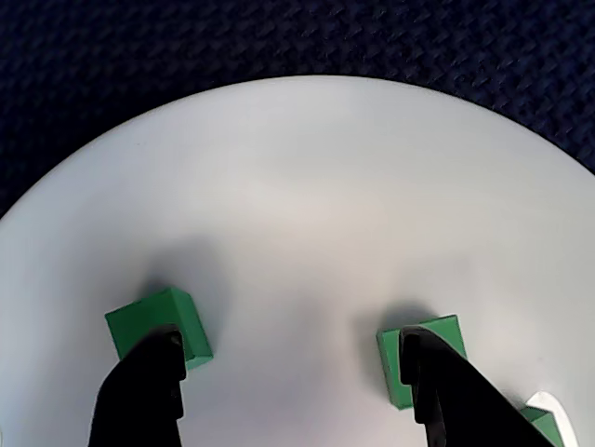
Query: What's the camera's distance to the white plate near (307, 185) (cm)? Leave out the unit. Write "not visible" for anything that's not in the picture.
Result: 14.9
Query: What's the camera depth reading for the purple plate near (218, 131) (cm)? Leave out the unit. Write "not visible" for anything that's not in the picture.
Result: not visible
